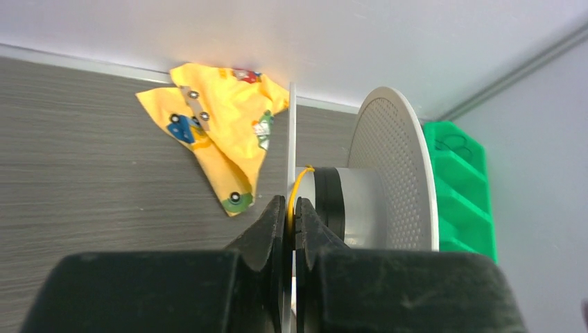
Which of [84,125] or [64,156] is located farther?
[84,125]

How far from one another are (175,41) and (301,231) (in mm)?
501

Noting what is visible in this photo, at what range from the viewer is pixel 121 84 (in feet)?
1.58

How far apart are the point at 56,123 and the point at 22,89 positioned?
65 millimetres

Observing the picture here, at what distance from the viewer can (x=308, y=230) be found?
0.319 ft

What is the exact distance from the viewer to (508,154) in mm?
789

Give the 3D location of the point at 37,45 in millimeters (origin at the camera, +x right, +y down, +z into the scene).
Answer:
(-385, -185, 446)

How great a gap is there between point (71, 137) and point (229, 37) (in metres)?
0.29

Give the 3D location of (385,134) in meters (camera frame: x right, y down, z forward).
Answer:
(0.059, -0.022, 0.193)

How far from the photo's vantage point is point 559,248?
69.2 centimetres

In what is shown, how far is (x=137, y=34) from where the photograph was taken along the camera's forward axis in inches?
18.37

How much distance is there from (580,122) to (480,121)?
216 millimetres

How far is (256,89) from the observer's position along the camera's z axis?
1.892 ft

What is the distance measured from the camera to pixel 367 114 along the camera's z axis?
0.22 metres

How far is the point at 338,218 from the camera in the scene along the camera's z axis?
192 mm

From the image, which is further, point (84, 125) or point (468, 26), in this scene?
point (468, 26)

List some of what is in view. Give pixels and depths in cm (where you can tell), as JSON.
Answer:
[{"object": "grey hub", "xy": [361, 201], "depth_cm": 19.8}, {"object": "yellow cable", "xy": [295, 188]}]

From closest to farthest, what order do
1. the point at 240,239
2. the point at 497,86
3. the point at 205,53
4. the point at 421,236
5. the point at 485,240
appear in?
the point at 240,239
the point at 421,236
the point at 205,53
the point at 485,240
the point at 497,86
